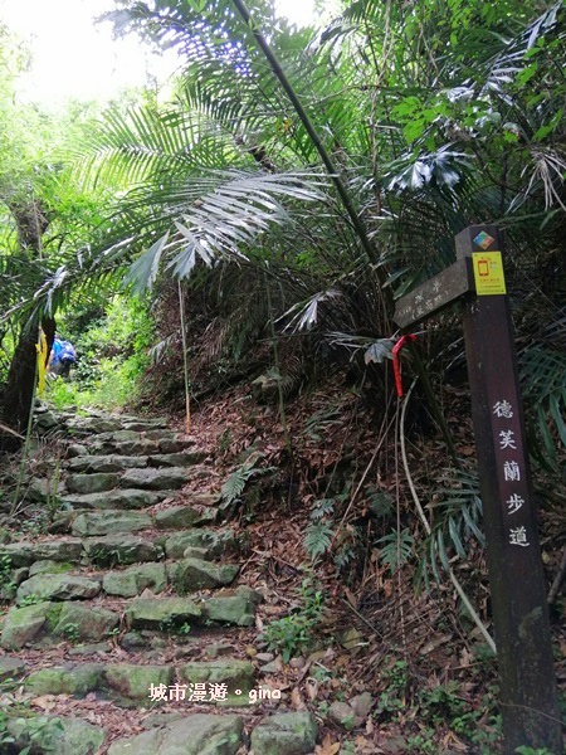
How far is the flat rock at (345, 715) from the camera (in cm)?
235.2
